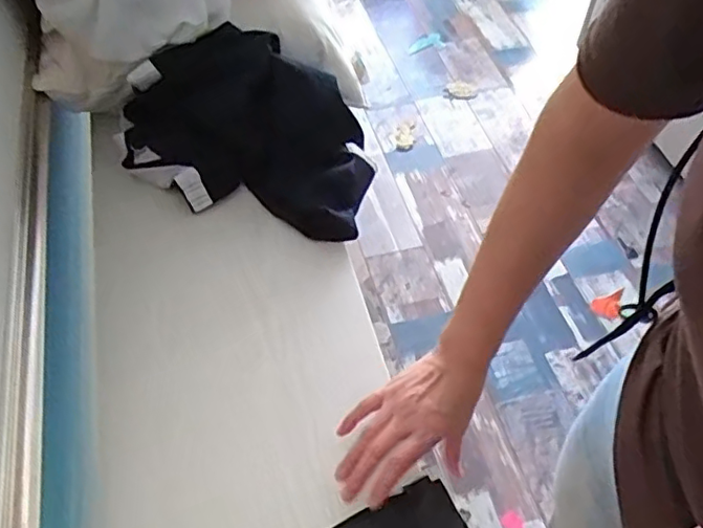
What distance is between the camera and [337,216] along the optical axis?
70.6cm

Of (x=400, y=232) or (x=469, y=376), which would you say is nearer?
(x=469, y=376)

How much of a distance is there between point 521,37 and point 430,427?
2.047 meters

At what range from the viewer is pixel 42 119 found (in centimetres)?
73.9

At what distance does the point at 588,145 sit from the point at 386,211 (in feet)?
4.030

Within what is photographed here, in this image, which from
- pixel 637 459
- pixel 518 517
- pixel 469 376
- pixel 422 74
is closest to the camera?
pixel 637 459

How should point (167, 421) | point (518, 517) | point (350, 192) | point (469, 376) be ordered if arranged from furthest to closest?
point (518, 517) → point (350, 192) → point (167, 421) → point (469, 376)

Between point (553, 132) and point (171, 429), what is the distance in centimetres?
49.9

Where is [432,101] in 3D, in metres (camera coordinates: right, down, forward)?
(0.258, -0.521, 1.998)

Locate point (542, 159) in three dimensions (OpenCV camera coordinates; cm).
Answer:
(14.2, -7.7, 46.3)

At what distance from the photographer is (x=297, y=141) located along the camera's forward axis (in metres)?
0.746

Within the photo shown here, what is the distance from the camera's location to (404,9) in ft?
7.679

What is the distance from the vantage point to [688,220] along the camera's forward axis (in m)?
0.253

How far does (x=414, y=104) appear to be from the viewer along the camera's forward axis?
6.529ft

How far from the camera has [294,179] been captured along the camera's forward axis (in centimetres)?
73.9

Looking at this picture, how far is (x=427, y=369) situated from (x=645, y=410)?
190 millimetres

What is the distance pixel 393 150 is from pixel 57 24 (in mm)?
1266

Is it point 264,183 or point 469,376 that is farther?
point 264,183

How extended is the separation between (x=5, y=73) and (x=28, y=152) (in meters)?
0.093

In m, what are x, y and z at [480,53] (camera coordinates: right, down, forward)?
(0.437, -0.713, 2.128)

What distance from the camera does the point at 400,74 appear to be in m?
2.069

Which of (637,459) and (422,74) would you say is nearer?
(637,459)

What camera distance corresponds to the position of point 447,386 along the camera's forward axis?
21.05 inches
